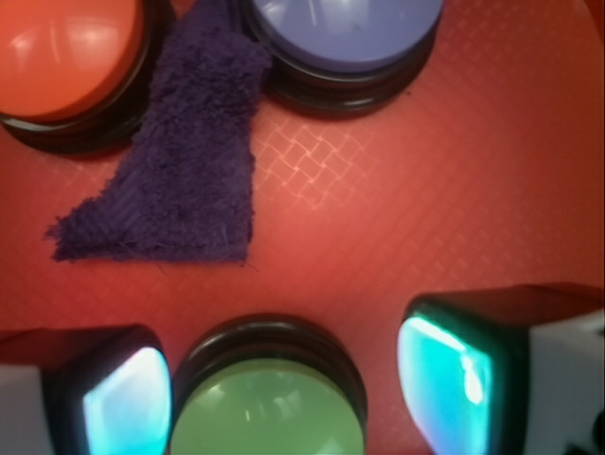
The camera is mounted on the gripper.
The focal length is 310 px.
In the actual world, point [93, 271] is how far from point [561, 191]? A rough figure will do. 221 millimetres
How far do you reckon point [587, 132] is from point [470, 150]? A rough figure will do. 70 millimetres
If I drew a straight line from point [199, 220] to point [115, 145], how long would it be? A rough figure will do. 48 millimetres
